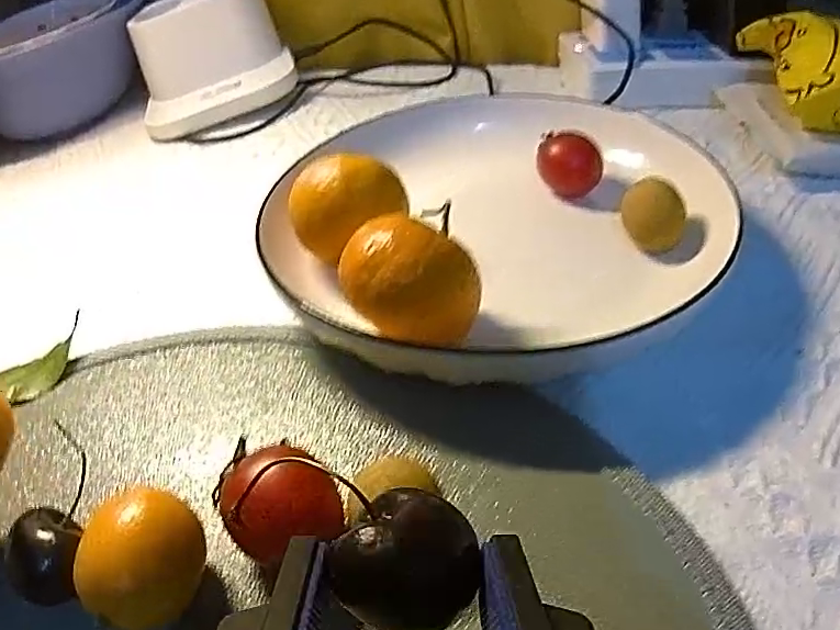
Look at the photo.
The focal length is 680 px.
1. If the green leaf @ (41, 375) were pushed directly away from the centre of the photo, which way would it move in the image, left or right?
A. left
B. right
A.
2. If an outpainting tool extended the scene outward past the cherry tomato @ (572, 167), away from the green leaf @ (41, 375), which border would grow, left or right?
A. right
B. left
A.
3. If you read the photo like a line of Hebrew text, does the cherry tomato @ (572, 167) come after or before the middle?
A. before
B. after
A.
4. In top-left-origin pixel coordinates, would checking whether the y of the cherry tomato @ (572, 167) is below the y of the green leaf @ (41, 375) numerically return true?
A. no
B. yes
B.
